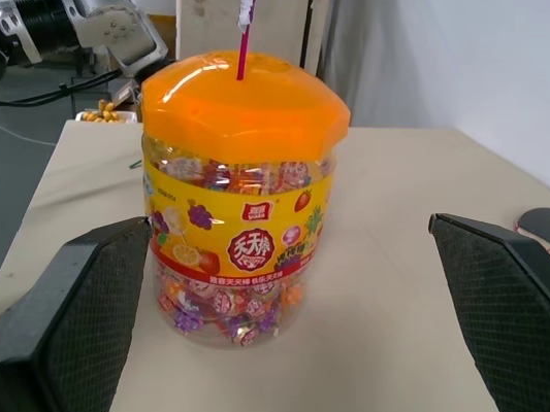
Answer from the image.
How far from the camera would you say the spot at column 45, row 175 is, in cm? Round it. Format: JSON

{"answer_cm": 46}

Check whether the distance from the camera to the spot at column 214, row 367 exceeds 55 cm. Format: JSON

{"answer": false}

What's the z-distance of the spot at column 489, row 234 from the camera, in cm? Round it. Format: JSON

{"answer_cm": 8}

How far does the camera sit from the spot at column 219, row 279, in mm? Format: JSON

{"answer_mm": 255}

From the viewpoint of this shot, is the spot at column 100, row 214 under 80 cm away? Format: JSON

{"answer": true}

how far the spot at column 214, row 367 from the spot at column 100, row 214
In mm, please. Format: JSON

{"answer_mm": 212}

